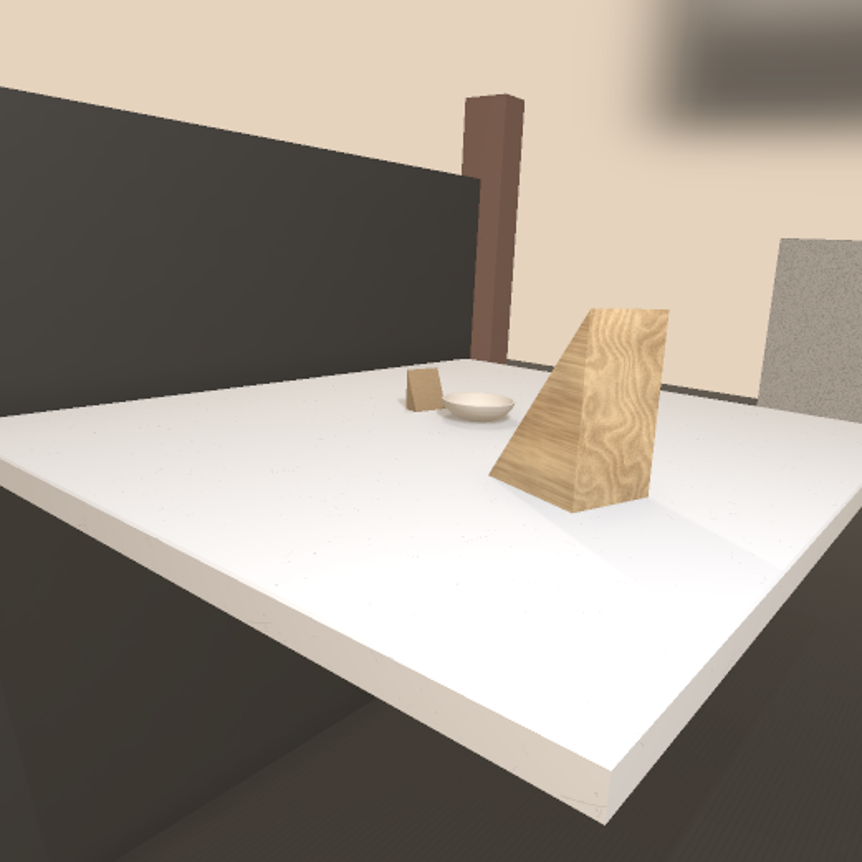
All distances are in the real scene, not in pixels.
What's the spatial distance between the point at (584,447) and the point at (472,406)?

11.8 inches

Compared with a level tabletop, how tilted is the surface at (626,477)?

90°

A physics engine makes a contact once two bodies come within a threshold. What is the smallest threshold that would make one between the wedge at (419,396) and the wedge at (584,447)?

10.2 inches

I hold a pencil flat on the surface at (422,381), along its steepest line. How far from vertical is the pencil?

23°

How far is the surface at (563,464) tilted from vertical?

0°

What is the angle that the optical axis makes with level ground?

14°

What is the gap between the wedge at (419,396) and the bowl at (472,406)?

1.1 inches

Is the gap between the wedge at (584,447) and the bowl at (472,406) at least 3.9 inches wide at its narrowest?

yes

